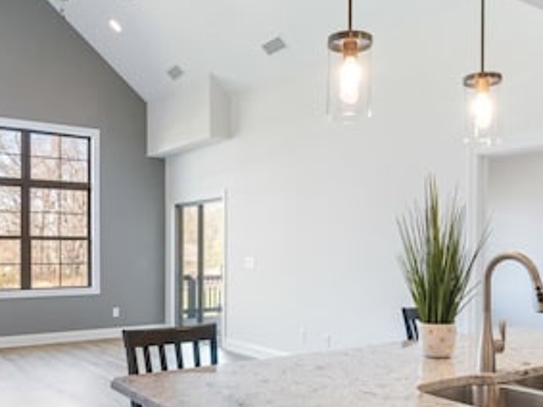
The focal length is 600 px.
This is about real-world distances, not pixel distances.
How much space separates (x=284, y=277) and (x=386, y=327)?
158 cm

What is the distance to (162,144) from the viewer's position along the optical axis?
8.33 m

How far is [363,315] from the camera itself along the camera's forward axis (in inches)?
211

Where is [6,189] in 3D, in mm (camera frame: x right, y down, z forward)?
(-3404, -165, 7863)

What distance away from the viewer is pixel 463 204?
450 centimetres

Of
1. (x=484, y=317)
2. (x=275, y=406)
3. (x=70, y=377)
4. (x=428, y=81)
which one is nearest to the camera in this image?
(x=275, y=406)

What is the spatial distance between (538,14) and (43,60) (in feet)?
20.3

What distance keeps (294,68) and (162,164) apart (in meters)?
3.29

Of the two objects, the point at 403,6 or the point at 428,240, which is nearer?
the point at 428,240

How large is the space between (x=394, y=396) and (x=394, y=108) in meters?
3.93

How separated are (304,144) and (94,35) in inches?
144

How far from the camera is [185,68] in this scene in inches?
295

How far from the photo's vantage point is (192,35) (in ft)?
22.5

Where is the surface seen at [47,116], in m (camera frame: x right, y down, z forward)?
(-2.94, -1.12, 8.08)

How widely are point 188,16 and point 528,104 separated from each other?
3.82 metres

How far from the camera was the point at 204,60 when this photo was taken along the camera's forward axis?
7.12m

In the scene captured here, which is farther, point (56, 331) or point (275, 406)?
point (56, 331)

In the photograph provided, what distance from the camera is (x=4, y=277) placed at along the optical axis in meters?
7.76

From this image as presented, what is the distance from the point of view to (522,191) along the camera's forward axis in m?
6.68

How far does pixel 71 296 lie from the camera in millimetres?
8092

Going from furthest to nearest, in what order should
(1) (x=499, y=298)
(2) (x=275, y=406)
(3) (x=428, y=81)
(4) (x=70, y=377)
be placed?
(1) (x=499, y=298), (4) (x=70, y=377), (3) (x=428, y=81), (2) (x=275, y=406)

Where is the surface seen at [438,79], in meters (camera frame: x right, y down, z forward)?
(1.32, -0.96, 4.82)

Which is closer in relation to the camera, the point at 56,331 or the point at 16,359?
the point at 16,359
